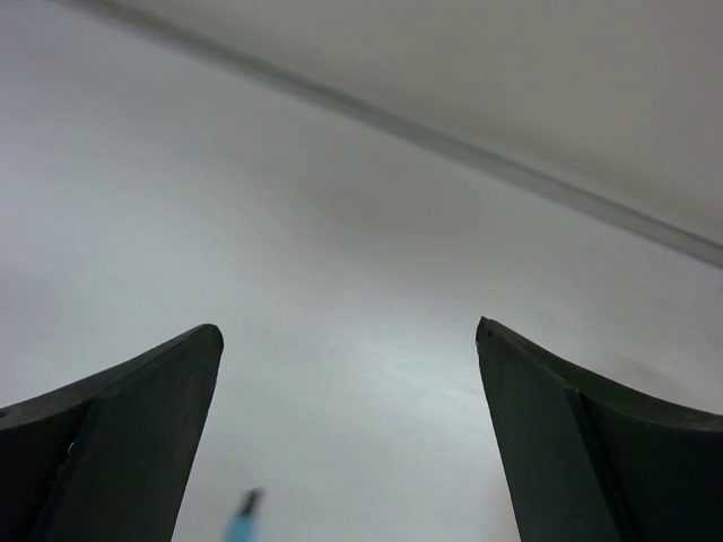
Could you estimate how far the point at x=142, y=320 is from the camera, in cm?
About 36.4 cm

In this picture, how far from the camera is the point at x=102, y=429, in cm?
About 8.2 cm

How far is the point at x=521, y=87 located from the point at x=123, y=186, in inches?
About 14.0 in

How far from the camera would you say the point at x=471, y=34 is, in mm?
About 339 mm

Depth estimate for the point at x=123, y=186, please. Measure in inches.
About 15.8 in

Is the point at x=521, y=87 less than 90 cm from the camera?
Yep

